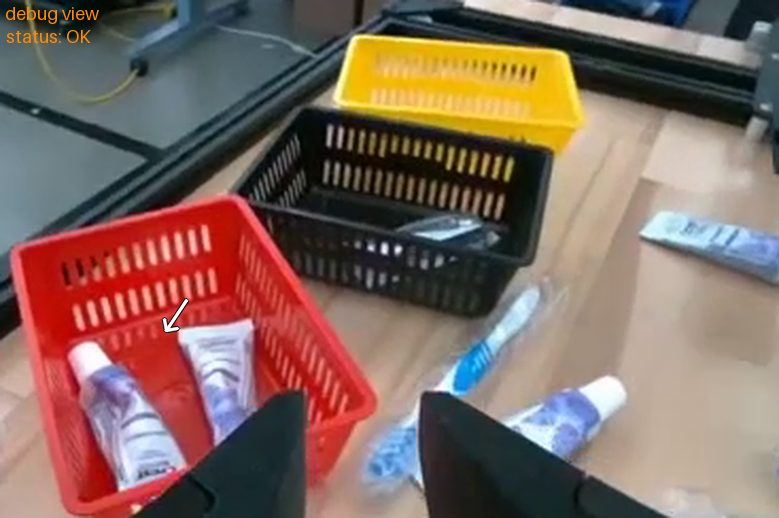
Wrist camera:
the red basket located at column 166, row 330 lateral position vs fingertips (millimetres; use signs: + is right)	-80
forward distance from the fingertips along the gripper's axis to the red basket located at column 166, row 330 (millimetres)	227
